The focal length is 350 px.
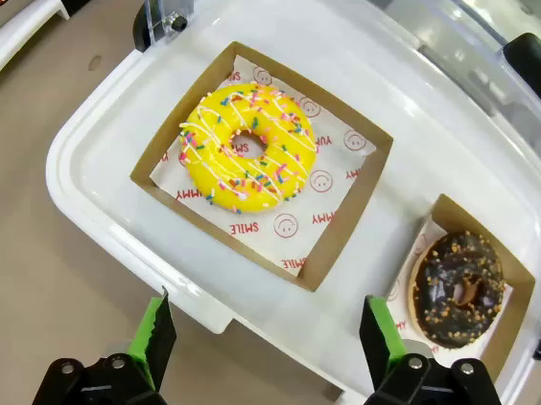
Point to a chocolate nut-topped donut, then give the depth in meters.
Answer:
[458,286], 0.249 meters

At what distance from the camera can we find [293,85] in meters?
0.253

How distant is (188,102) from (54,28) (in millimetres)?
178

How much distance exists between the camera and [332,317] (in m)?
0.243

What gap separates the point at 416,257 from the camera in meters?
0.260

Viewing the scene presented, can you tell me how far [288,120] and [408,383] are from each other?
18.5 centimetres

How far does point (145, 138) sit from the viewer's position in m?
0.242

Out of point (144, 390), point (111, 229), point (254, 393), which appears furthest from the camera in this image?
point (254, 393)

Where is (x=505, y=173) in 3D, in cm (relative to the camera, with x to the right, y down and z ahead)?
(24.3, -3.1, 30.0)

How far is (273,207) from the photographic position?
25.0cm

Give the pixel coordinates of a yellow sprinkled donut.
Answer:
[246,147]

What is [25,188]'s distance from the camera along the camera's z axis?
23.0 centimetres

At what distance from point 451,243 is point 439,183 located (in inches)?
2.49

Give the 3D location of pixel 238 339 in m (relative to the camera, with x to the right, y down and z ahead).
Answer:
(-0.023, 0.100, 0.240)

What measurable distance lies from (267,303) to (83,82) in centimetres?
23.3

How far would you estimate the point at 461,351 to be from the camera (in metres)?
0.258

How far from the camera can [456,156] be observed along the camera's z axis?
290mm

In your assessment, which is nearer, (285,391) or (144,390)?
(144,390)

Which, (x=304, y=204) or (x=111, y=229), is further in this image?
(x=304, y=204)
